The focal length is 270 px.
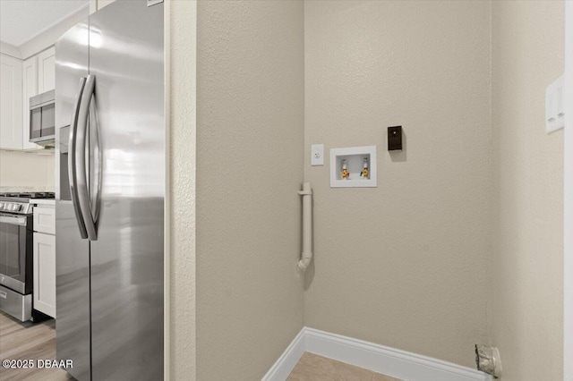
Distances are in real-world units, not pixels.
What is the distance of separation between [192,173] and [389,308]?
4.39ft

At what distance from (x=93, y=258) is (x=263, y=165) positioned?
90 centimetres

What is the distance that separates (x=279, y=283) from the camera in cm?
149

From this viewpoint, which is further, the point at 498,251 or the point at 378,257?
the point at 378,257

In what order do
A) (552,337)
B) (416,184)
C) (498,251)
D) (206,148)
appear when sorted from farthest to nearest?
(416,184), (498,251), (206,148), (552,337)

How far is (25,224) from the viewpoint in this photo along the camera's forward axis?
6.98ft

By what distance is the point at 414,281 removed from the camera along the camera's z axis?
1.50 meters

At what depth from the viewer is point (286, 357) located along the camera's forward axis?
1.52 m

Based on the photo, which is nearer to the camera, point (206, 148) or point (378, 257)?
point (206, 148)

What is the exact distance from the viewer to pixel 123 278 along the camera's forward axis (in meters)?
1.12

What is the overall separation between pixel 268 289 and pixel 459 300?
3.31 ft

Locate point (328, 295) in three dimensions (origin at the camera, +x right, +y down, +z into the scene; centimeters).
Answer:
(27, 68, 172)

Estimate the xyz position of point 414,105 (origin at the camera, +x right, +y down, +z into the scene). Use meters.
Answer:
(0.72, -0.48, 1.50)

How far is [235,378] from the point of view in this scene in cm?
112

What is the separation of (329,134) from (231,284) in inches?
42.9

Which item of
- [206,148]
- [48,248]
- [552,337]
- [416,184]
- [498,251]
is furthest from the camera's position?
[48,248]

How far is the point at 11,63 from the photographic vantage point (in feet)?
9.48

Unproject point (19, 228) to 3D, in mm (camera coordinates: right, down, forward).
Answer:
(-2177, 310, 2174)

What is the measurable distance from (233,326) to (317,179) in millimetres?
1002

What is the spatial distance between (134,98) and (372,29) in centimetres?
137

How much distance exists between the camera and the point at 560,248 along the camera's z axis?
1.98ft

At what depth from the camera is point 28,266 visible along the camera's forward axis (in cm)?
212

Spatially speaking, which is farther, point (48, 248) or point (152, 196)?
point (48, 248)
